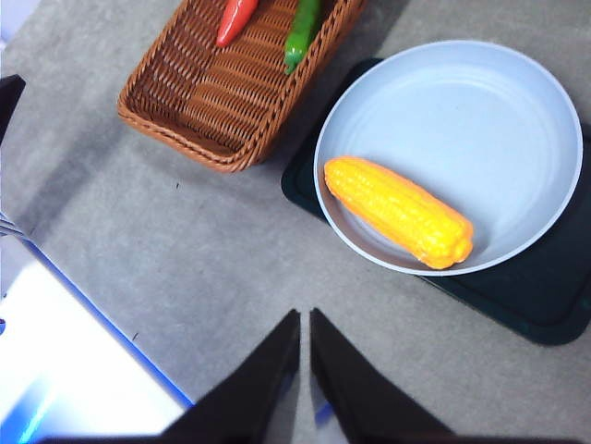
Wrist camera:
Which way, left or right, should you tell someone standing in front of the camera and facing it to turn so the flat black tray near (517, 300) is straight ahead?
Answer:
Left
If the camera wanted to lean toward the orange-yellow corn, which way would it lean, right or left?
Answer:
Right
Is more or less of the orange-yellow corn found on the photo's right half than on its left half?
Answer:
More
